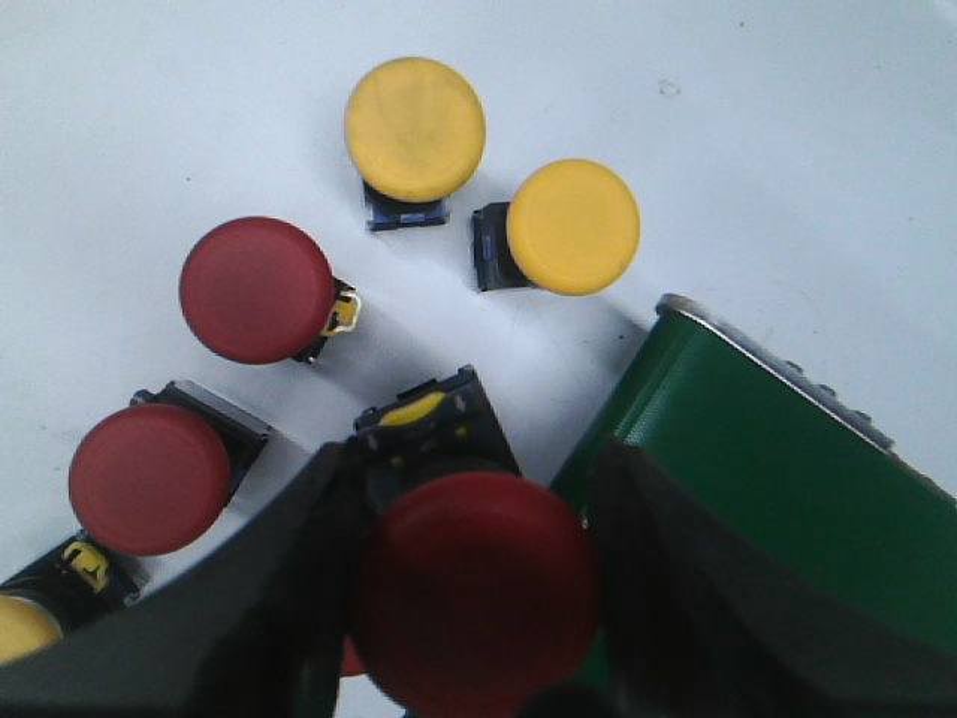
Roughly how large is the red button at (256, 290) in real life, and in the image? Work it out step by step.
Physical size ≈ 3.8 cm
Edge pixels: (203, 237), (309, 343)
Size in pixels = sqrt((309 - 203)^2 + (343 - 237)^2) = 150 px
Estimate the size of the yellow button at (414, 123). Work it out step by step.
Physical size ≈ 3.8 cm
Edge pixels: (414, 57), (414, 201)
Size in pixels = 201 - 57 = 144 px
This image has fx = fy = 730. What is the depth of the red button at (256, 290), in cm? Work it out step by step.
Depth = focal length * physical size / size in pixels = 730 * 3.8 / 150 = 18.5 cm
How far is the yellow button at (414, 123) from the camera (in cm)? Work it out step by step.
Depth = focal length * physical size / size in pixels = 730 * 3.8 / 144 = 19.3 cm
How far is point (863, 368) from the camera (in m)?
0.30
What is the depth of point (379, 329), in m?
0.27
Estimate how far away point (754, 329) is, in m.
0.29
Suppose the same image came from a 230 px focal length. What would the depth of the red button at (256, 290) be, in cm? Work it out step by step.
Depth = focal length * physical size / size in pixels = 230 * 3.8 / 150 = 5.8 cm
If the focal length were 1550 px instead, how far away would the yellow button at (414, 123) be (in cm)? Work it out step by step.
Depth = focal length * physical size / size in pixels = 1550 * 3.8 / 144 = 40.9 cm
